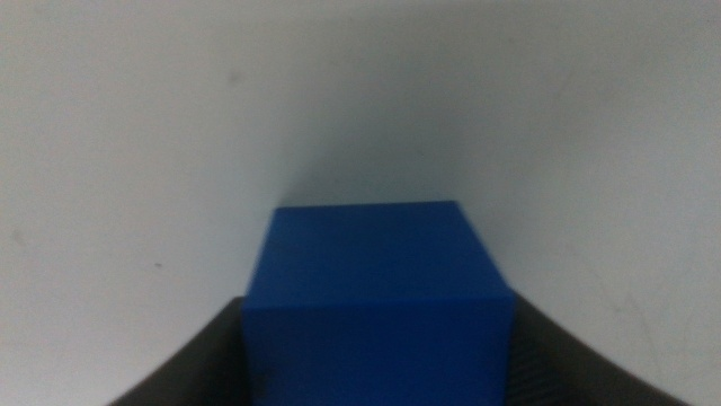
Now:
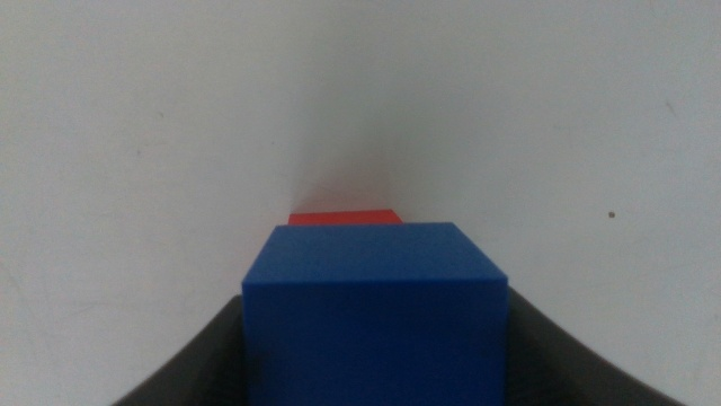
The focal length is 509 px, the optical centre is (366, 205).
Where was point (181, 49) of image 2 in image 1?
out of view
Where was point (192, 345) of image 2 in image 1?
on the gripper
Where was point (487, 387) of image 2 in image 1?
on the gripper
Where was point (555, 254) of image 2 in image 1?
out of view
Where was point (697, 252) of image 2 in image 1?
out of view
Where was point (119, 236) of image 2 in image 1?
out of view
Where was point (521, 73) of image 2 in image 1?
out of view
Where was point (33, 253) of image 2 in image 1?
[688, 260]
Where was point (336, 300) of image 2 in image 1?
moved
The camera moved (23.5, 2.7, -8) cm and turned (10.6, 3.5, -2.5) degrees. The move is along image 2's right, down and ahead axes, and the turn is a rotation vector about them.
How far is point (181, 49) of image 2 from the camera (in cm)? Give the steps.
Same point in image 1: out of view, so can't triangulate
Depth by eye ~ 22.4 cm
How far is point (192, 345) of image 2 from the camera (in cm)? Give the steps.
Same point in image 1: it moves with the camera, so can't triangulate
Depth by eye ~ 9.3 cm
